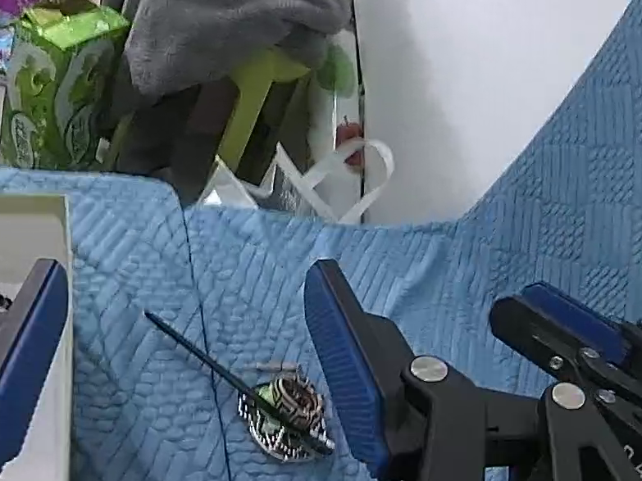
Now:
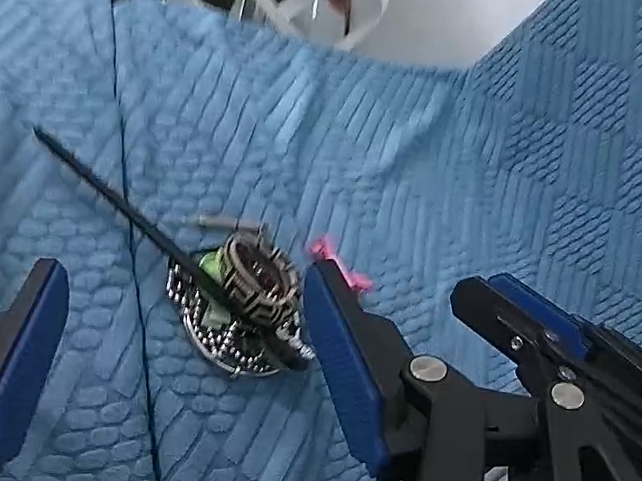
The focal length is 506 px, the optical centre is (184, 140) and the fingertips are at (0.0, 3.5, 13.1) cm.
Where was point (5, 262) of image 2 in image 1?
[135, 399]
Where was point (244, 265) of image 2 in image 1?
[288, 392]
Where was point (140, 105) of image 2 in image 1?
[211, 291]
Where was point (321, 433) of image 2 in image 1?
out of view
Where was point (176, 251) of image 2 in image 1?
[243, 386]
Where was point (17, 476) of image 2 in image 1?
out of view
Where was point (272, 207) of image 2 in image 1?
[304, 353]
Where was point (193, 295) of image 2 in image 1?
[256, 413]
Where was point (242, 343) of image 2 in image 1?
[288, 441]
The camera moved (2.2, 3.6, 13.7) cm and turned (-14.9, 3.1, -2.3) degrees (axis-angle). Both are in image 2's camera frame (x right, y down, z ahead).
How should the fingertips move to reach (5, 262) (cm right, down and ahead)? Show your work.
Match in image 1: (135, 399)
Lens distortion: large, but it has little effect on this depth
With the camera's turn undone = (135, 399) rotated by (14.9, -3.1, 2.3) degrees = (106, 248)
Parallax in x = 106 - 5 = 101 px
Pixels from centre = 106 - 184 = -78 px
Depth = (focal length × move right - pixels from centre × move ahead) / parallax = (506 × 2.2 - (-78) × 13.7) / 101 = (1113.2 - (-1068.6)) / 101 = 2181.8 / 101 = 21.6 cm
Right of the camera ≈ -8.2 cm
Down from the camera ≈ 5.6 cm
Offset = (right, down, depth) - fingertips = (-8.2, 5.6, 21.6) - (0.0, 3.5, 13.1) = (-8.2, 2.1, 8.5) cm
Would closing now pinch that exact spot? no
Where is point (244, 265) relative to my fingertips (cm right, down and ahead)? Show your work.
Match in image 1: (288, 392)
Lens distortion: too large to triangulate
Depth ≈ 22.8 cm
Right of the camera ≈ 2.8 cm
Down from the camera ≈ 5.8 cm
Offset = (right, down, depth) - fingertips = (2.8, 5.8, 22.8) - (0.0, 3.5, 13.1) = (2.8, 2.3, 9.7) cm
Would closing now pinch that exact spot? no
